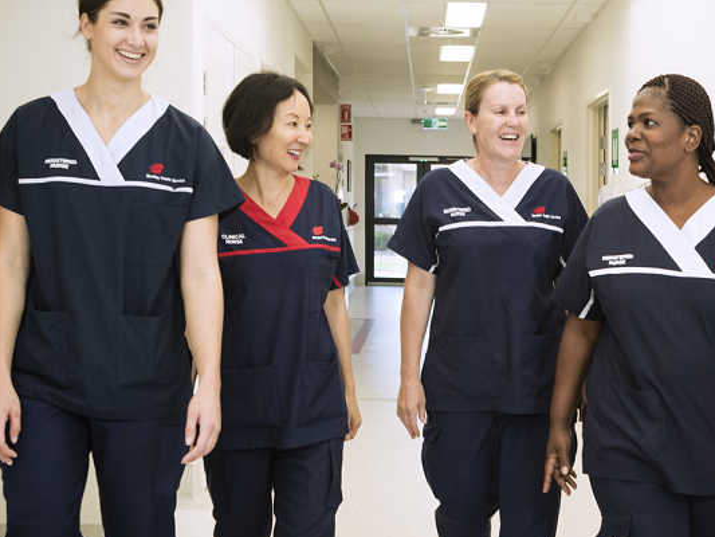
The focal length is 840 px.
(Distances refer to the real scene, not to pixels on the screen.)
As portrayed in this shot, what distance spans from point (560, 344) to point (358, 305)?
980cm

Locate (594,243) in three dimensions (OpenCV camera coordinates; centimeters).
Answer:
(49, -5, 175)

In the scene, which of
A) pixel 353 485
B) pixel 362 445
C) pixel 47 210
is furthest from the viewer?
pixel 362 445

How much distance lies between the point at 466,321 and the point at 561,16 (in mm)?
5860

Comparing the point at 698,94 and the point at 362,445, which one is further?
the point at 362,445

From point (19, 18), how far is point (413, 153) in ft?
42.5

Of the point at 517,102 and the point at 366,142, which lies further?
the point at 366,142

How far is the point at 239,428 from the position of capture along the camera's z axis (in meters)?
1.90

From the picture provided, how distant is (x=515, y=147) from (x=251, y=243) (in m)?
0.72

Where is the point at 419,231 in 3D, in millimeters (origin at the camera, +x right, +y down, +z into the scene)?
(162, -97, 2212)

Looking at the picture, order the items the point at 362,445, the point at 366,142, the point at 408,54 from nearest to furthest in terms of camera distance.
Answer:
the point at 362,445 < the point at 408,54 < the point at 366,142

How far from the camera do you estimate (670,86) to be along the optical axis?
5.59 feet

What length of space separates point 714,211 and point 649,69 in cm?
409

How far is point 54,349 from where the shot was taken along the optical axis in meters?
1.54

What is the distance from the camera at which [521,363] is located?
2.03 meters

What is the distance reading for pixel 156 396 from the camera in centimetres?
159

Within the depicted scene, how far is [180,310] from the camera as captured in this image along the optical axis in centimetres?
167

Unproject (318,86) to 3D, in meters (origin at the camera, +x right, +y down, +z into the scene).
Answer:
(-0.44, -2.05, 9.53)

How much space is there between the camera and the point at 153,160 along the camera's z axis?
1622 mm

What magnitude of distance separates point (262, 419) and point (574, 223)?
36.1 inches

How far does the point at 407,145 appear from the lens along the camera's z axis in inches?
607

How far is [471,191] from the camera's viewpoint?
2132mm

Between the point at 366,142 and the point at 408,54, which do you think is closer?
the point at 408,54
